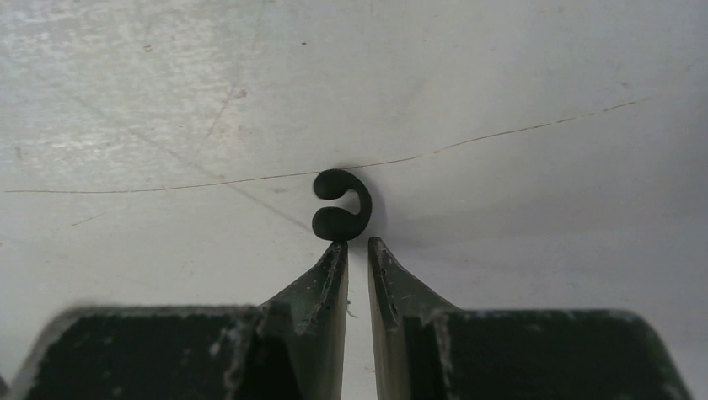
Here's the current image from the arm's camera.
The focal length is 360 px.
the spot at pixel (676, 290) observed depth:
13.9 cm
the spot at pixel (649, 175) observed depth:
12.1 cm
the spot at pixel (251, 245) observed depth:
16.2 cm
the spot at pixel (507, 300) observed depth:
15.4 cm
